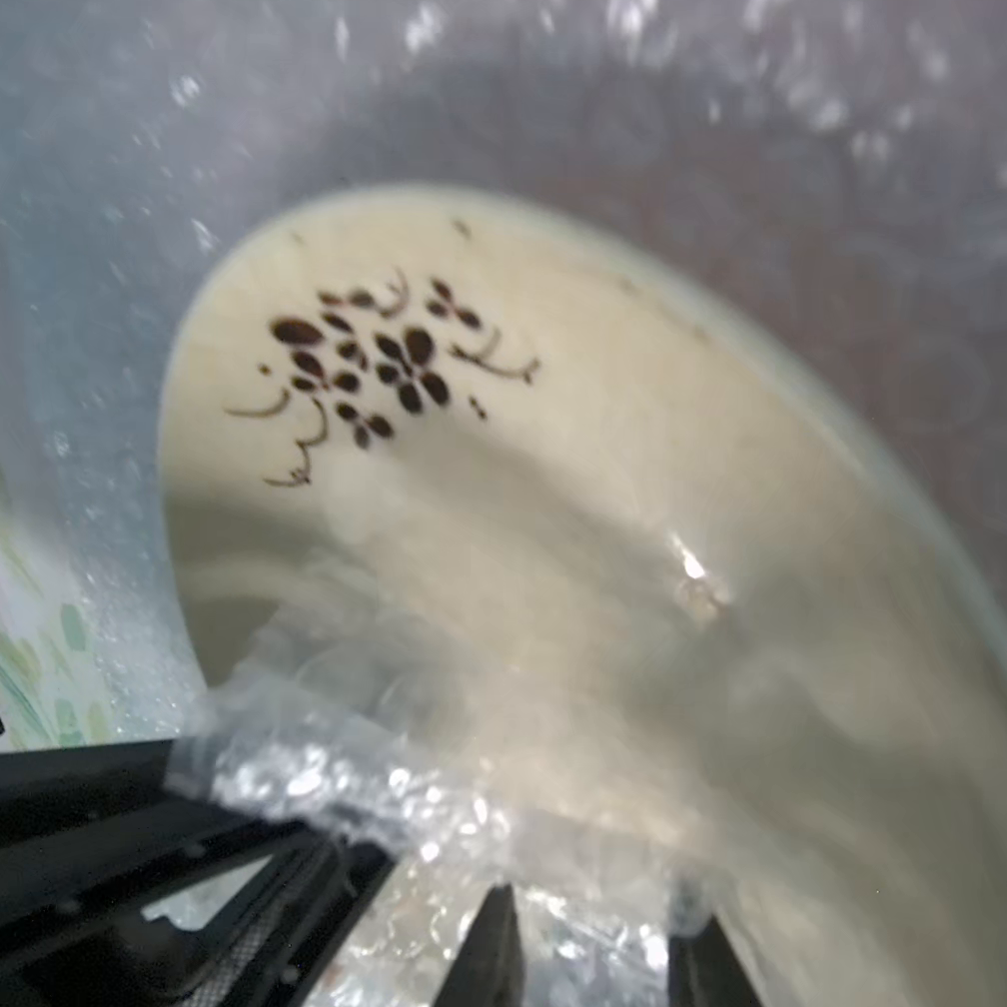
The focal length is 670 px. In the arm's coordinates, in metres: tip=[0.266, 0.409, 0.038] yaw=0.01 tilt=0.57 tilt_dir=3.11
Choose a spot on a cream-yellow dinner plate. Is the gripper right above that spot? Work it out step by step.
Cream-yellow dinner plate: pixel (471, 419)
Spot straight below the gripper: (643, 790)
Gap right in the picture ≈ -0.026 m
Gap up in the picture ≈ 0.057 m
Picture right, in the arm's axes = (cos(yaw), sin(yaw)) = (cos(0.01), sin(0.01)) = (1.000, 0.010)
Picture up, in the arm's axes = (-sin(yaw), cos(yaw)) = (-0.010, 1.000)
Move = gap right · picture right + gap up · picture up = -0.026 · (1.000, 0.010) + 0.057 · (-0.010, 1.000) = (-0.027, 0.057) m
Goal = tip + move = (0.266, 0.409) + (-0.027, 0.057) = (0.239, 0.466) m
Distance to move = √((-0.027)² + 0.057²) = 0.063 m
Lined up (within 0.02 m)? 0.063 ≥ 0.02, so no
